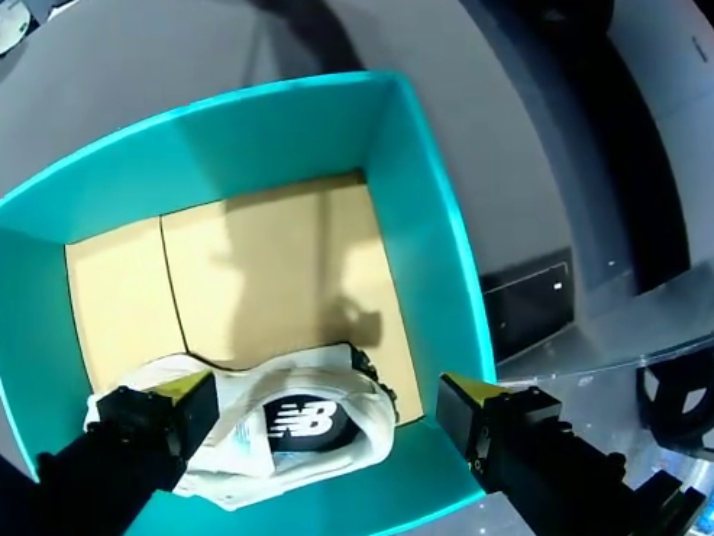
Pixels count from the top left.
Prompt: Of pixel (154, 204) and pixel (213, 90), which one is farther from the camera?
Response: Pixel (213, 90).

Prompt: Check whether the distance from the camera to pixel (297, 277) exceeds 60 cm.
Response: No.

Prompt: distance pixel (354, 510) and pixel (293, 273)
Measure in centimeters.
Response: 21 cm.

